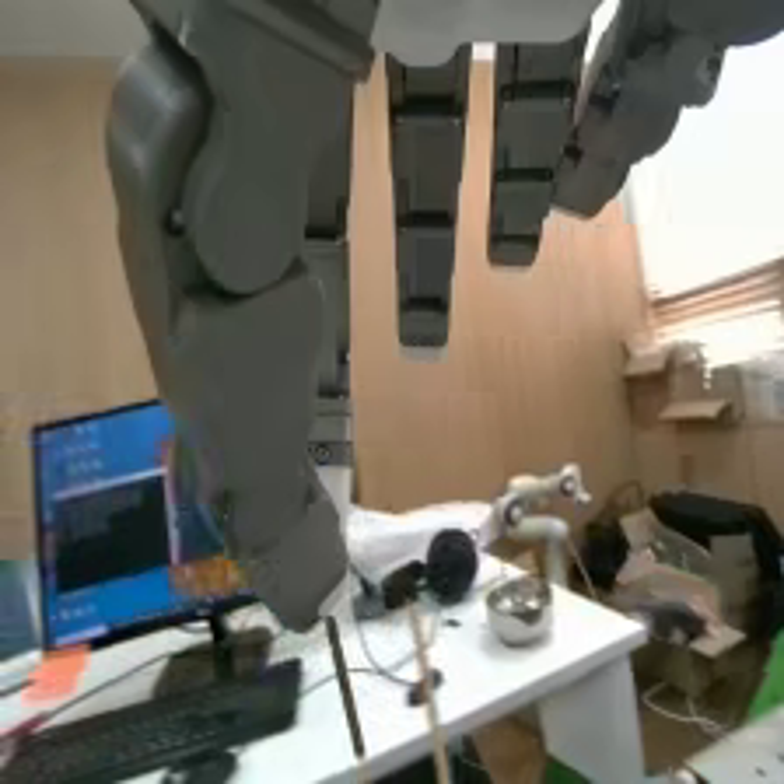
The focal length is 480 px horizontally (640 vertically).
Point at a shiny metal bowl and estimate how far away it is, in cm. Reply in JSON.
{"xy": [519, 610], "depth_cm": 75.4}
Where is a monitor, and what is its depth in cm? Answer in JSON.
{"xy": [124, 551], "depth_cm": 88.3}
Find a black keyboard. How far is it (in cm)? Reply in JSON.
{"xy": [176, 729], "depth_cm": 70.3}
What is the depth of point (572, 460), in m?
3.098
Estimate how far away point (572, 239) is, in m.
3.223
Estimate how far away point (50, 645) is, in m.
0.840
